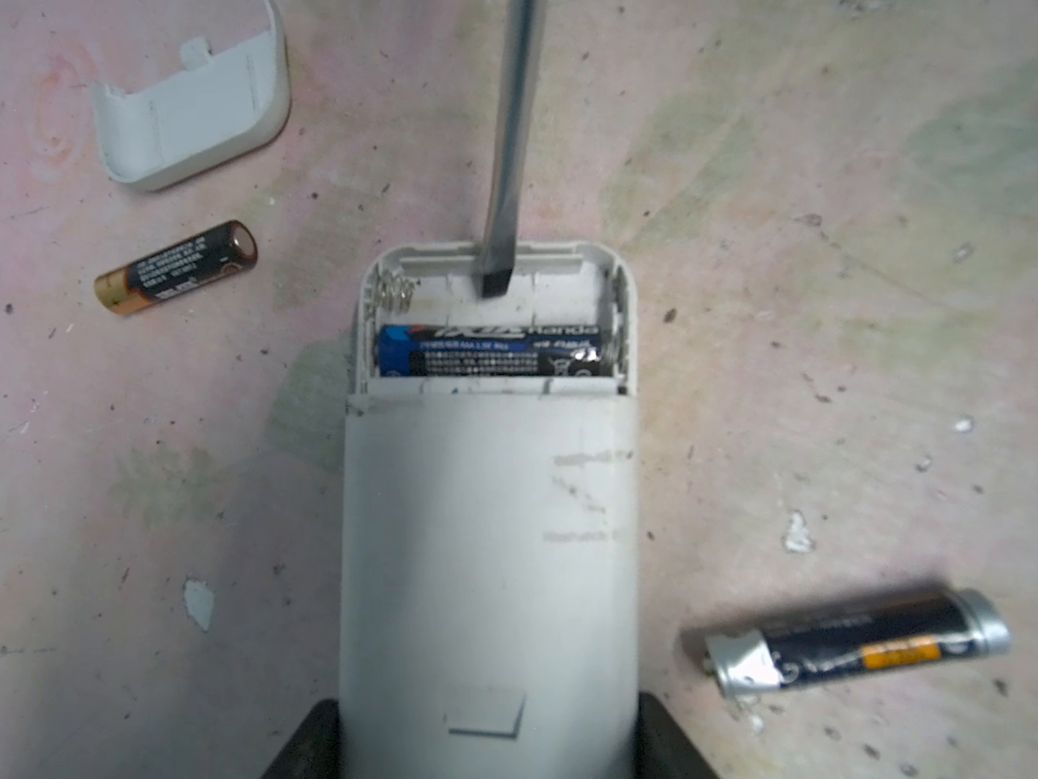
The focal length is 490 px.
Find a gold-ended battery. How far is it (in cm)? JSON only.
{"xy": [215, 254], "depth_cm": 11.9}
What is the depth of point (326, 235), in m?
0.12
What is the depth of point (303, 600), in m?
0.12
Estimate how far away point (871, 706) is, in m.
0.09
